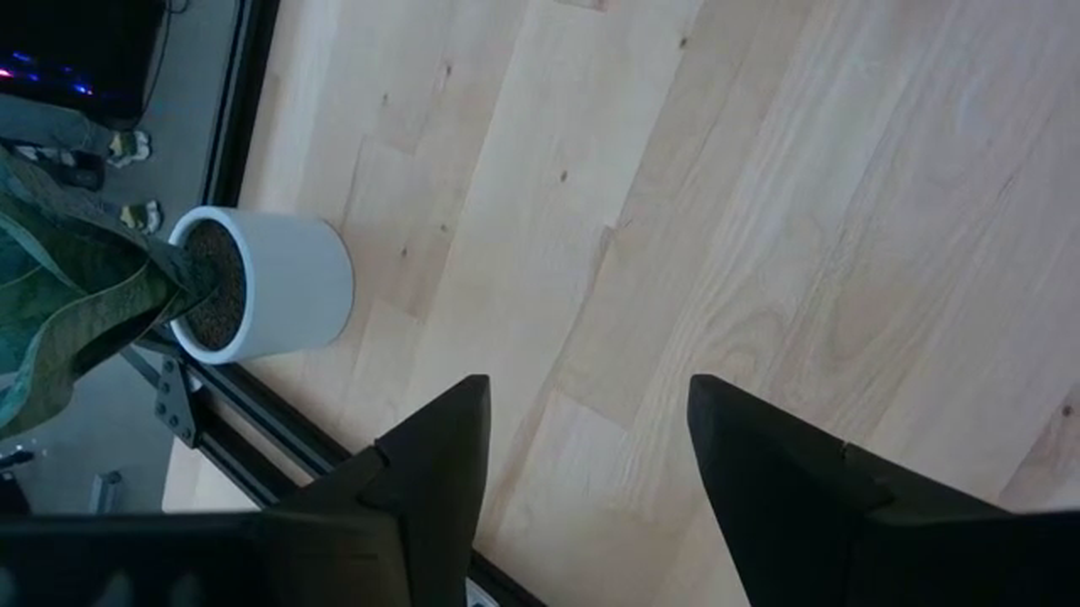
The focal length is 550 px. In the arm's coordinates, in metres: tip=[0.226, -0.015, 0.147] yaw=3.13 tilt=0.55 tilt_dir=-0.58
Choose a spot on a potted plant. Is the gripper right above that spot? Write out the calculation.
Potted plant: pixel (245, 279)
Going straight down, the gripper lands at: (727, 329)
Error right in the image ≈ -0.252 m
Error up in the image ≈ 0.024 m
Image right, in the arm's axes = (cos(yaw), sin(yaw)) = (cos(3.13), sin(3.13)) = (-1.000, 0.012)
Image up, in the arm's axes = (-sin(yaw), cos(yaw)) = (-0.012, -1.000)
Move = error right × image right + error up × image up = -0.252 × (-1.000, 0.012) + 0.024 × (-0.012, -1.000) = (0.252, -0.027) m
Goal = tip + move = (0.226, -0.015) + (0.252, -0.027) = (0.478, -0.042) m
Length of the move = √(0.252² + (-0.027)²) = 0.253 m
Lined up (within 0.02 m)? 0.253 ≥ 0.02, so no
